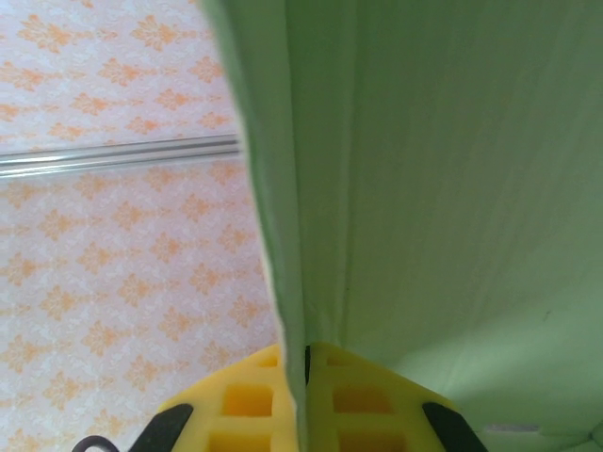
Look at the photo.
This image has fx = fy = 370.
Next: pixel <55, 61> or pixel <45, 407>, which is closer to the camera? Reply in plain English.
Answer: From the camera's viewpoint, the closer of pixel <55, 61> and pixel <45, 407> is pixel <55, 61>.
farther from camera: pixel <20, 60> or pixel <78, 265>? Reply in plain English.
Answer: Seen from the camera, of pixel <20, 60> and pixel <78, 265> the further one is pixel <78, 265>.
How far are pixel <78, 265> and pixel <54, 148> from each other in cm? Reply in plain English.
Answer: Pixel <54, 148> lies at a distance from pixel <78, 265> of about 21.9 centimetres.
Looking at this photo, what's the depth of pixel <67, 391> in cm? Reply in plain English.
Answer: The distance between the lens and pixel <67, 391> is 59.5 centimetres.
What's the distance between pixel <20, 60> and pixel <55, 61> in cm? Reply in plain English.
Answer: As the crow flies, pixel <20, 60> to pixel <55, 61> is 3.8 centimetres.
